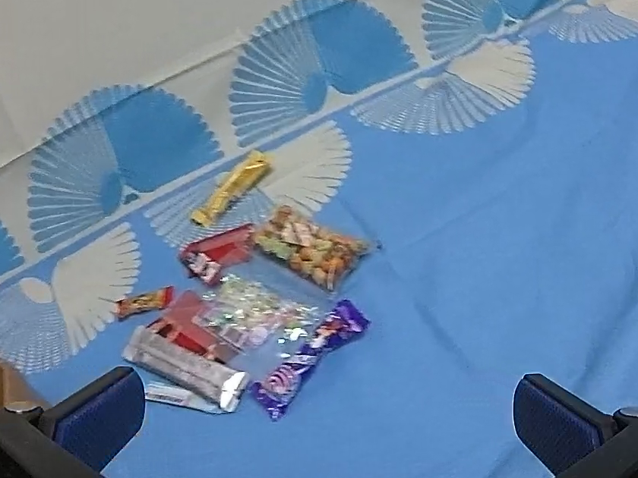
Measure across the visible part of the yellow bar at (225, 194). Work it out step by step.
Physical span ≈ 12.3 cm
Edge pixels: (194, 224), (266, 156)
Apparent span = sqrt((266 - 194)^2 + (224 - 156)^2) = 99 px
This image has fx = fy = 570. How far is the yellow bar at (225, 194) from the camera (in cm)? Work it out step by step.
Distance from the camera = focal length * physical span / apparent span = 570 * 12.3 / 99 = 70.8 cm
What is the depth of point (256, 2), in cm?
68.6
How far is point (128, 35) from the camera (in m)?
0.647
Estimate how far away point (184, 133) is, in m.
0.703
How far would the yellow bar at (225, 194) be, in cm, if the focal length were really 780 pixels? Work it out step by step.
Distance from the camera = focal length * physical span / apparent span = 780 * 12.3 / 99 = 96.9 cm
